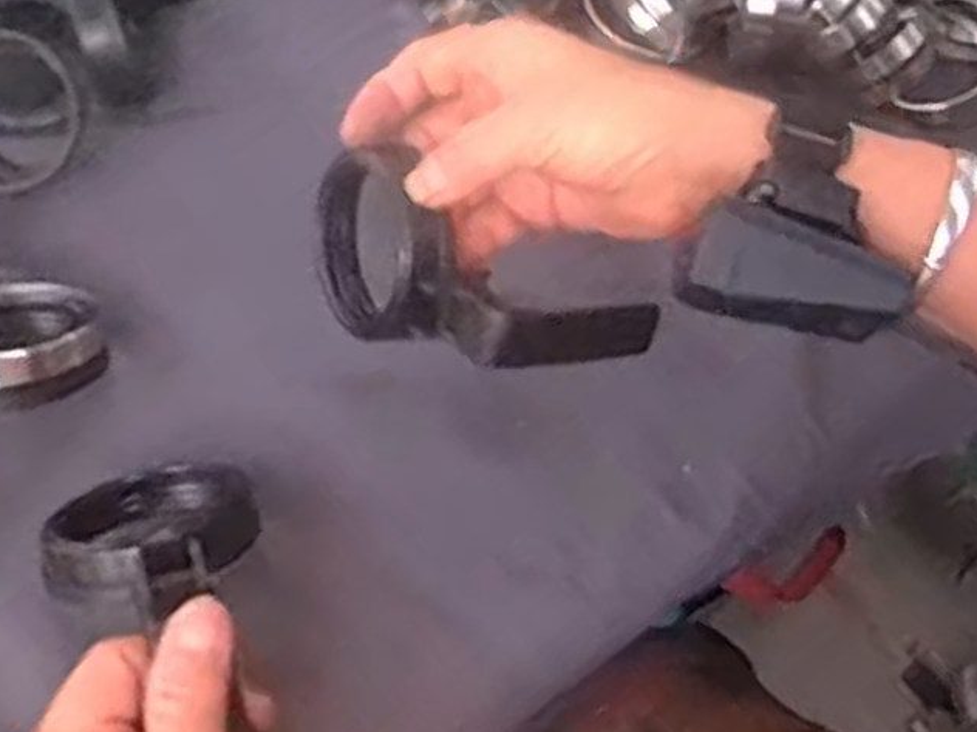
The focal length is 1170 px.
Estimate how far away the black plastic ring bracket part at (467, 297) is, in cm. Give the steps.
Edge pixels: (324, 172), (644, 352)
Actual size ≈ 13.0 cm
Apparent size = √((644 - 324)² + (352 - 172)²) = 367 px
Distance from the camera = focal length · actual size / apparent size = 1170 · 13.0 / 367 = 41.4 cm
